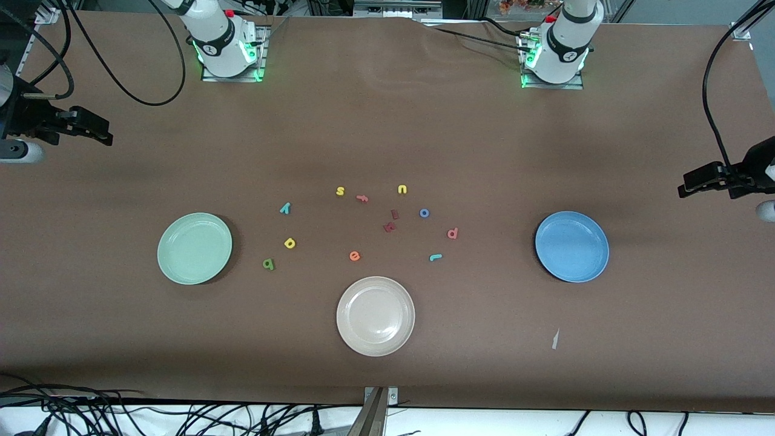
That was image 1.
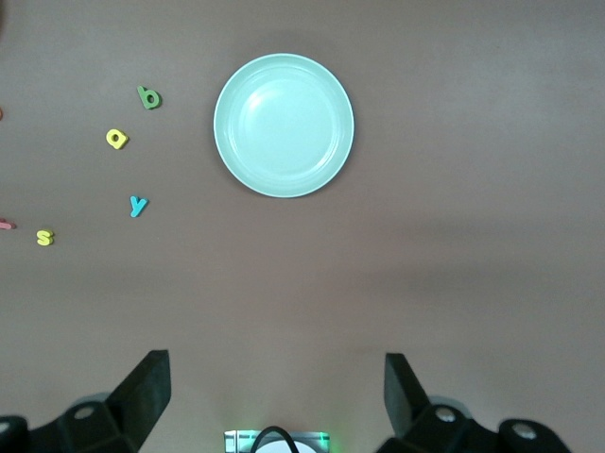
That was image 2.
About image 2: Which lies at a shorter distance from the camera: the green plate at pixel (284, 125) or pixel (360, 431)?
The green plate at pixel (284, 125)
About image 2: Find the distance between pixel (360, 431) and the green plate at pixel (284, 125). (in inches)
22.5 inches
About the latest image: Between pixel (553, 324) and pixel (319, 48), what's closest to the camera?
Pixel (319, 48)
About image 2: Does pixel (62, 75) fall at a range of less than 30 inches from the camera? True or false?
True
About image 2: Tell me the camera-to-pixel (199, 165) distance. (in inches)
21.8 inches
